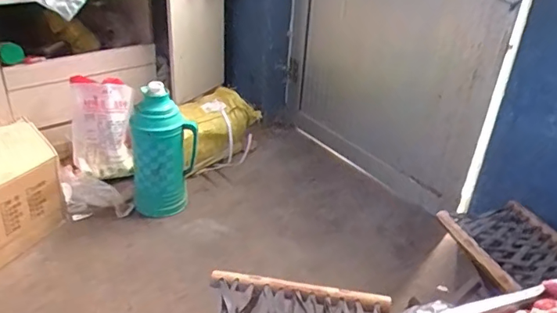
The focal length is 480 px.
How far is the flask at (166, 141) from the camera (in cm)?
128.7
